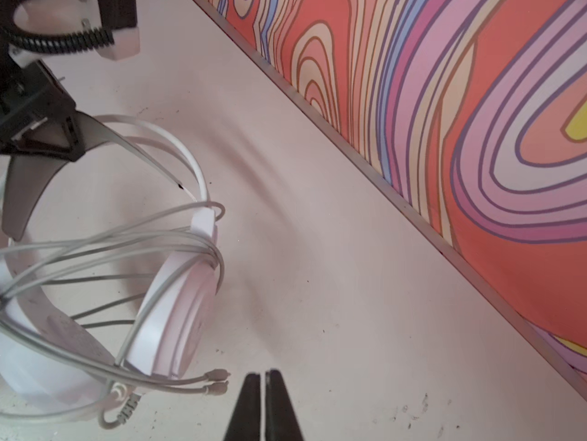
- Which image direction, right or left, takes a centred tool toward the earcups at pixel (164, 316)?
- Left
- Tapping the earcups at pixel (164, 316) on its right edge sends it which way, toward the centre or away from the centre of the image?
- Away from the centre
